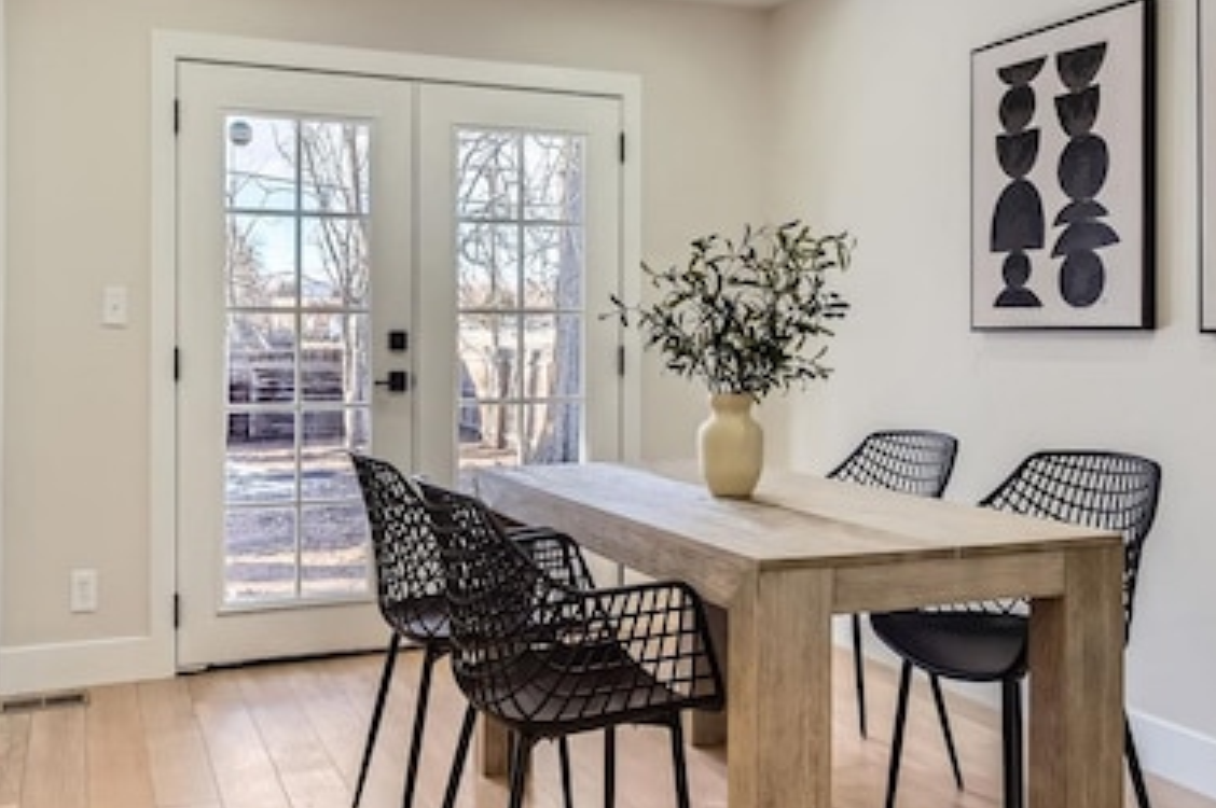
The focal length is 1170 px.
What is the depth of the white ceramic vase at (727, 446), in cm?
244.3
